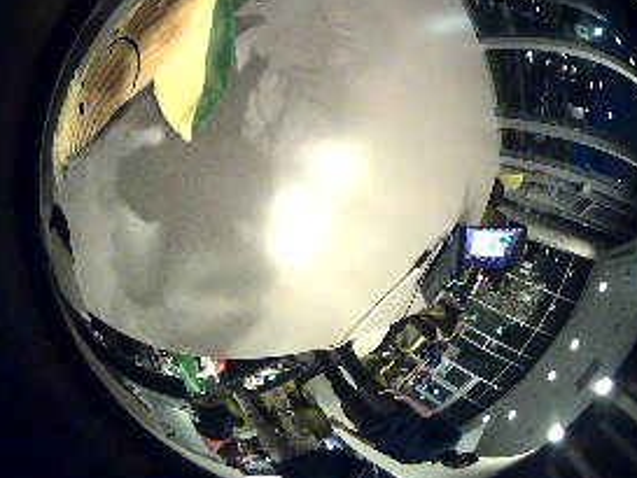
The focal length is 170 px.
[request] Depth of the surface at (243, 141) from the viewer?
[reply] About 130 mm
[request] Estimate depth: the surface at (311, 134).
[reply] About 151 mm
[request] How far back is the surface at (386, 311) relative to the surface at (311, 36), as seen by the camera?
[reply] About 358 mm
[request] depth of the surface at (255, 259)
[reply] About 193 mm
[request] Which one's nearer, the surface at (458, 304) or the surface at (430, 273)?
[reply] The surface at (430, 273)
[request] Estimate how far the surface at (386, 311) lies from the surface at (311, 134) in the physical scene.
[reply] About 463 mm
